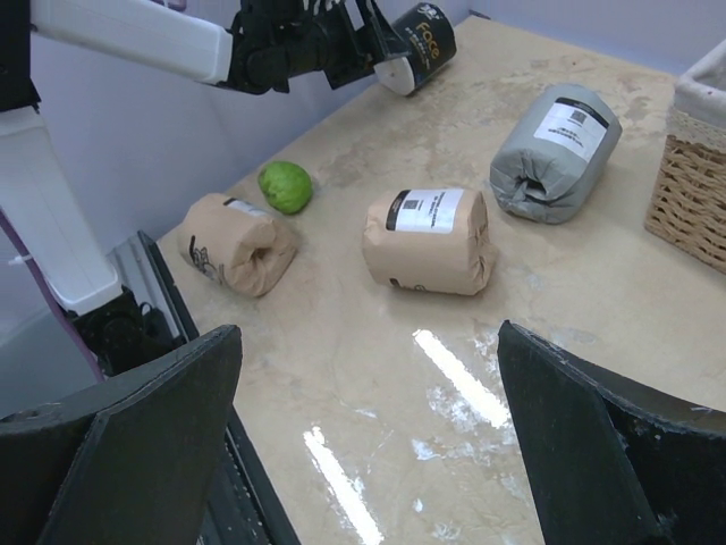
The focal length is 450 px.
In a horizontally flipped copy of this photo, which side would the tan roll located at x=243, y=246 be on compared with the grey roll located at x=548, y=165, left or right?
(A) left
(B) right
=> (B)
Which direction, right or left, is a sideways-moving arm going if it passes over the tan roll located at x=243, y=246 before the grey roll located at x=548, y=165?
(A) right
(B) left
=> (A)
